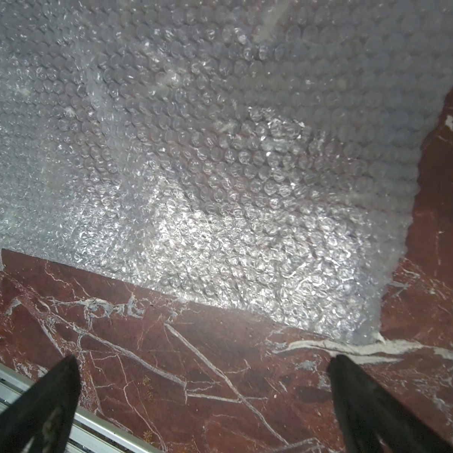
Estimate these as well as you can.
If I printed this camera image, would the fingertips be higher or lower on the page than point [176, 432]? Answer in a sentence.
The fingertips are higher in the camera image.
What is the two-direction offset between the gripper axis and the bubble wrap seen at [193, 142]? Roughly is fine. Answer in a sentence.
I'd say 10mm left and 52mm up.
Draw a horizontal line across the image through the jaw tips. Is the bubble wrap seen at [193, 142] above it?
Yes.
